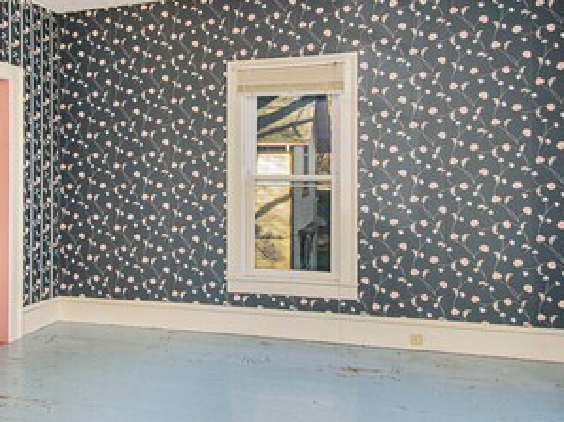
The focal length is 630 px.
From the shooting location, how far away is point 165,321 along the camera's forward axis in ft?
16.9

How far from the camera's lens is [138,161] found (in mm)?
5107

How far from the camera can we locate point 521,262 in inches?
176

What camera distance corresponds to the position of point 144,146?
5.08 metres

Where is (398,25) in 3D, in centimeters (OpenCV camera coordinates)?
(83, -134, 448)

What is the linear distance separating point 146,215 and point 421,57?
8.15 ft

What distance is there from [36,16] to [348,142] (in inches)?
108

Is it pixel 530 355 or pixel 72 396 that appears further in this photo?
pixel 530 355

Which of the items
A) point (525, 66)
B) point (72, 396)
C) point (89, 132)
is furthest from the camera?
point (89, 132)

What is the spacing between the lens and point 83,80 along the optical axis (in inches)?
203

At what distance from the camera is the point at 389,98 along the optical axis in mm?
4541

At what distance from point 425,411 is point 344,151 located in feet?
6.12

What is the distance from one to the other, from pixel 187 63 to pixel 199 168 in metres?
0.86

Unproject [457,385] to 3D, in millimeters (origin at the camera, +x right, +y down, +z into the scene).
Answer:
(1019, 1010, 3981)

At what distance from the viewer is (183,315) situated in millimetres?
5110

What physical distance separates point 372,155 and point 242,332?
1691 millimetres

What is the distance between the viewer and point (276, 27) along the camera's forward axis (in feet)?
15.5

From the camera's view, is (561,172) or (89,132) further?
(89,132)

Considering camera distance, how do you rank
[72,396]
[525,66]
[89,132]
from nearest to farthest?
[72,396], [525,66], [89,132]

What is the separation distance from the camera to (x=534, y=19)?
4272mm

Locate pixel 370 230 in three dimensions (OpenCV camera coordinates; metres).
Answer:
(0.62, 0.13, 4.65)

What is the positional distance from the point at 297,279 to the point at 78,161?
6.93 feet

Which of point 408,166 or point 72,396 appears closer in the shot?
point 72,396
